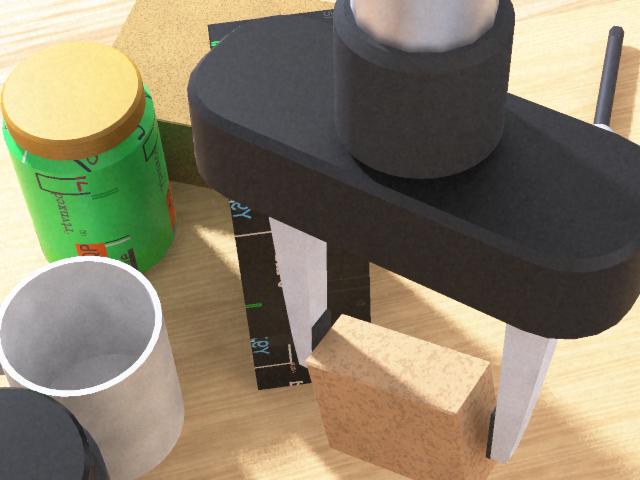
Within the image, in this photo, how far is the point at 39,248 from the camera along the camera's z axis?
0.780 metres

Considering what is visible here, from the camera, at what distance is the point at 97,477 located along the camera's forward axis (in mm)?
557

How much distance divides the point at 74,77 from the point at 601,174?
364 millimetres

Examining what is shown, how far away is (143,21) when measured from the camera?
0.811m

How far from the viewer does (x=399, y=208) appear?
396 mm

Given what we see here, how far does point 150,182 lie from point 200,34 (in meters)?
0.125

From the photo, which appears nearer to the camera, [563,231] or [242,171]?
[563,231]

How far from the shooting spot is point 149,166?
2.330 ft

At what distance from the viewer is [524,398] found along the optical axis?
1.528 feet

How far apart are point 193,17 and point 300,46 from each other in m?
0.384

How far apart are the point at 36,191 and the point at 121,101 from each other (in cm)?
6.7

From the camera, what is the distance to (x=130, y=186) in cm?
70.4

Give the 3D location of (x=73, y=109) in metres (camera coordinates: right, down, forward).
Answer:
(-0.121, -0.064, 0.680)

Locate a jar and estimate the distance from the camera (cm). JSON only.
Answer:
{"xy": [89, 155], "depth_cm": 67.7}

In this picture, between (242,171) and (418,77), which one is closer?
(418,77)

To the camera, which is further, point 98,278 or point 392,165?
point 98,278

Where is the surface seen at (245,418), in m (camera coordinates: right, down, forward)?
(-0.038, 0.091, 0.707)

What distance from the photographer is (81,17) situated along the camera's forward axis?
89.4 centimetres
